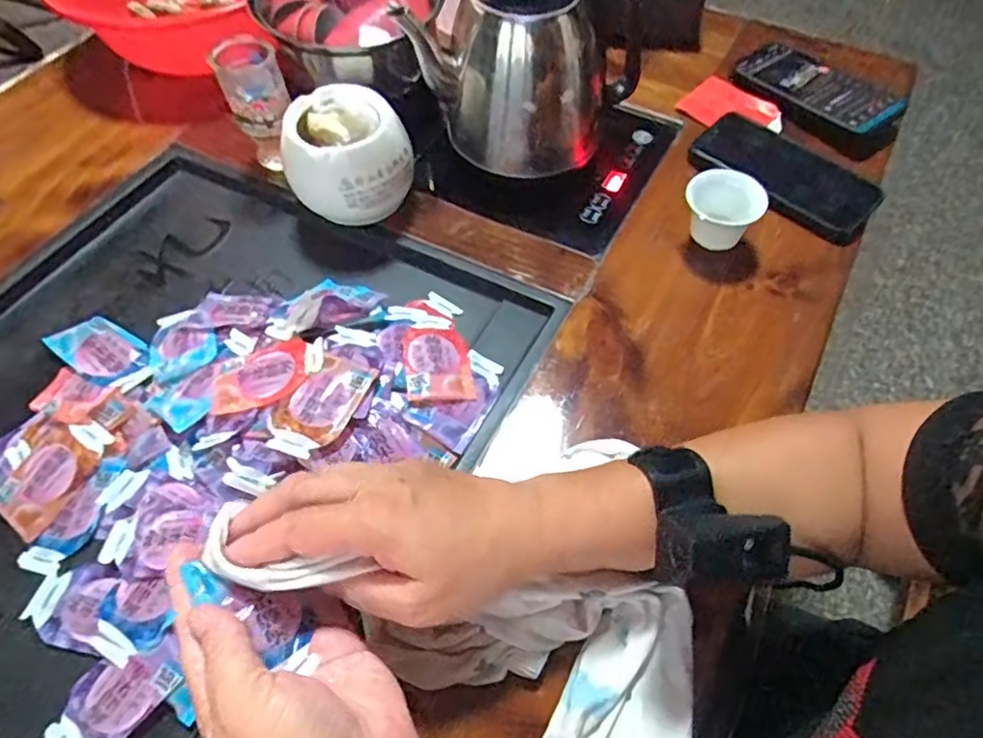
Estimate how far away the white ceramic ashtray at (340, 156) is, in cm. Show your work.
Edges: (347, 83), (347, 226)
Physical size ≈ 11.4 cm
Apparent size = 226 − 83 = 143 px
Focal length ≈ 620 px
Depth = focal length × physical size ÷ apparent size = 620 × 11.4 ÷ 143 = 49.4 cm
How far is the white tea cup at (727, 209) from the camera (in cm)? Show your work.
Edges: (685, 200), (769, 201)
Physical size ≈ 6.8 cm
Apparent size = √((769 − 685)² + (201 − 200)²) = 84 px
Depth = focal length × physical size ÷ apparent size = 620 × 6.8 ÷ 84 = 50.2 cm
